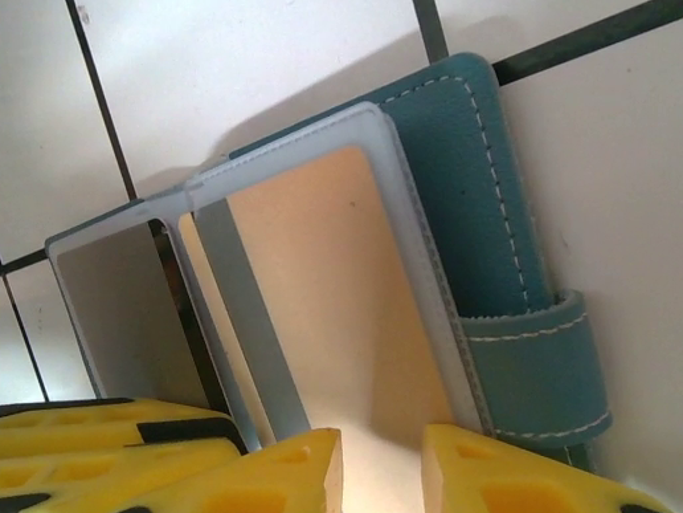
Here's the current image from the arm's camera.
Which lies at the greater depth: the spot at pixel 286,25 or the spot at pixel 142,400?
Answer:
Looking at the spot at pixel 286,25 and the spot at pixel 142,400, the one further back is the spot at pixel 142,400.
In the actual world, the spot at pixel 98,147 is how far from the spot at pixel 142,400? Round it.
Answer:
distance from the spot at pixel 98,147 to the spot at pixel 142,400 is roughly 7 cm
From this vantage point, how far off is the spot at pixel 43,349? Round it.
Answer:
The camera is separated from the spot at pixel 43,349 by 21 cm.
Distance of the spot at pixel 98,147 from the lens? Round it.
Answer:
From where the picture was taken, the spot at pixel 98,147 is about 16 cm away.
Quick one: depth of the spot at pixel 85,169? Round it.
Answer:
The spot at pixel 85,169 appears at a camera distance of 16 cm.
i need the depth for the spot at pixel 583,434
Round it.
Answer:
Measured from the camera, the spot at pixel 583,434 is 8 cm away.
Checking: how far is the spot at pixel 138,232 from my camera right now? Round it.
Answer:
The camera is separated from the spot at pixel 138,232 by 13 cm.
